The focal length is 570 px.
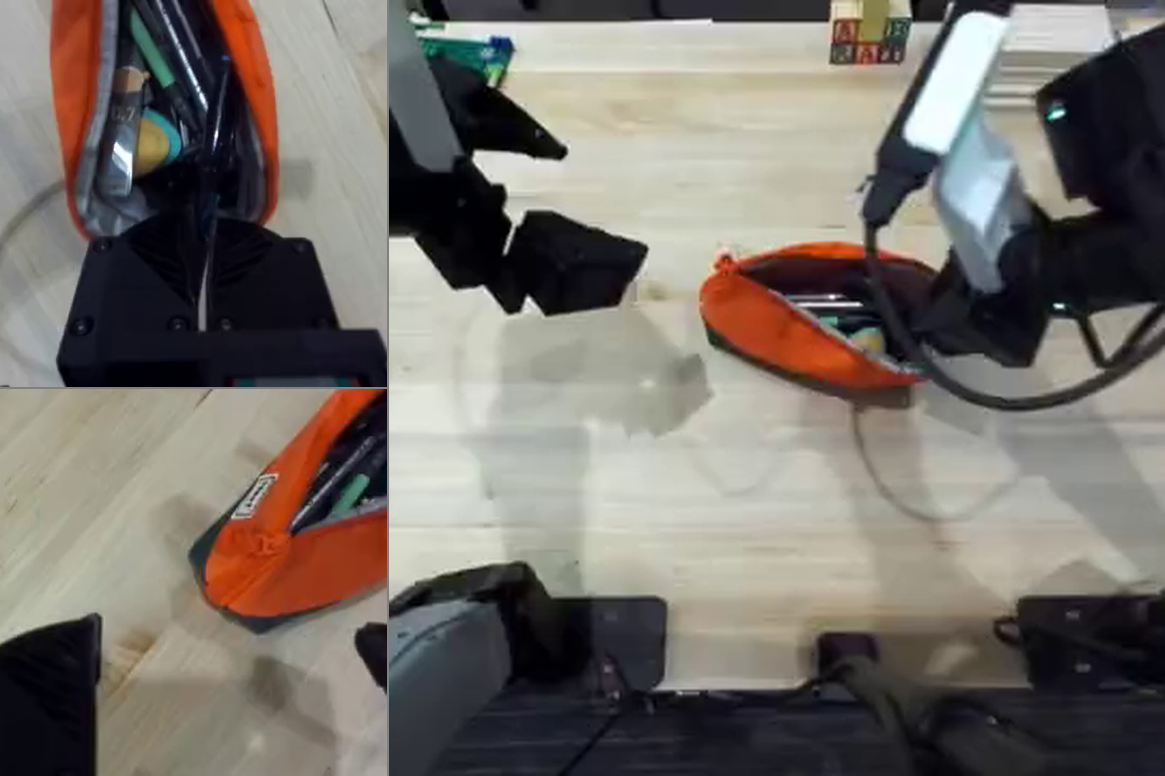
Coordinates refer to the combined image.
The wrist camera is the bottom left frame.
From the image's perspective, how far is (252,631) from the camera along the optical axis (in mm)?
408

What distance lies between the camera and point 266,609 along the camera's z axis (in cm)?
37.0

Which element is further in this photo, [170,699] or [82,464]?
[82,464]

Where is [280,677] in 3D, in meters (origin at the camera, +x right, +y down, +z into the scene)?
(0.058, 0.065, 0.402)

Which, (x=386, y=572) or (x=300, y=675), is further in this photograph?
(x=300, y=675)

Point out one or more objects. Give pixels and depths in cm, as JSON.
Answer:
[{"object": "small white label", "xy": [255, 498], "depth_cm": 38.2}]

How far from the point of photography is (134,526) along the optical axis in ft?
1.371

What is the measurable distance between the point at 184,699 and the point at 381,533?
16.1cm

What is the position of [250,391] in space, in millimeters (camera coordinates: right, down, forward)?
(43, -147, 456)

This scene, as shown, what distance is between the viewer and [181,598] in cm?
40.8

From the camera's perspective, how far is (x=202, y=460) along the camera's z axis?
0.437m

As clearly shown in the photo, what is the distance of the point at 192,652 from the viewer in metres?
0.400

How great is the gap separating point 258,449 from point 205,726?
20.8cm

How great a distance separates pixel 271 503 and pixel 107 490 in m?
0.131

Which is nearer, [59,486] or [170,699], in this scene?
[170,699]

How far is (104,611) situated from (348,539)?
165mm

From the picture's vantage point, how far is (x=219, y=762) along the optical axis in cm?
38.3

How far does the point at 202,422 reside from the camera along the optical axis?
0.445 meters
